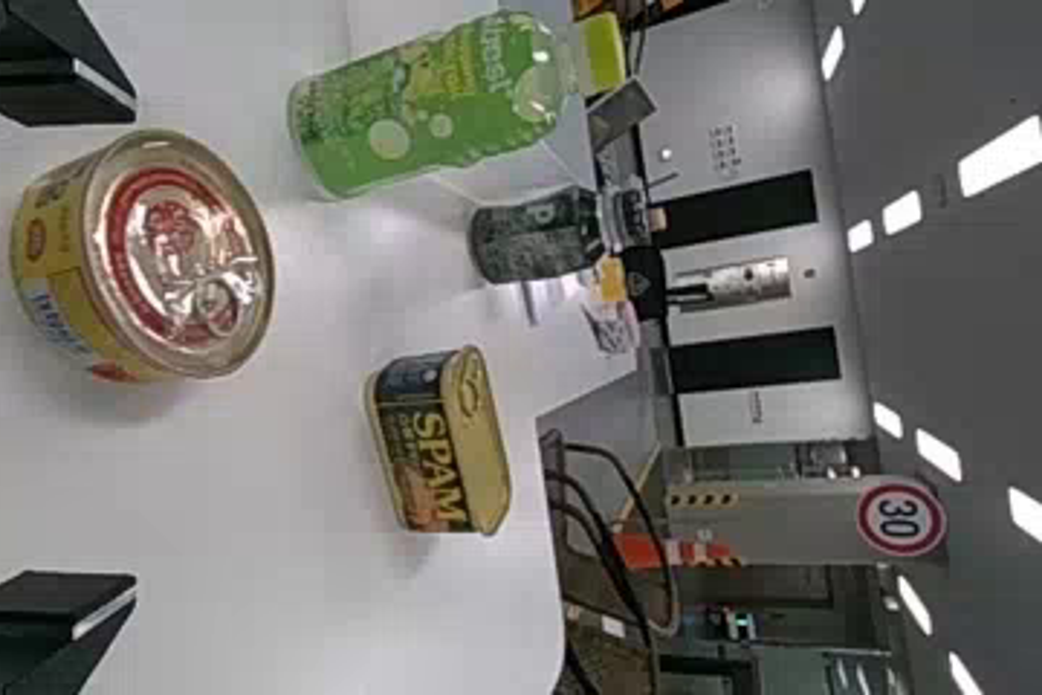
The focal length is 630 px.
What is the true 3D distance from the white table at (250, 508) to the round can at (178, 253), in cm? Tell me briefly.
Just about 10.7 centimeters.
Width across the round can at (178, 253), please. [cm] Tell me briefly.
Looks like 7.6 centimeters.
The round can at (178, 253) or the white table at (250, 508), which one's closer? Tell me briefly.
The round can is closer to the camera.
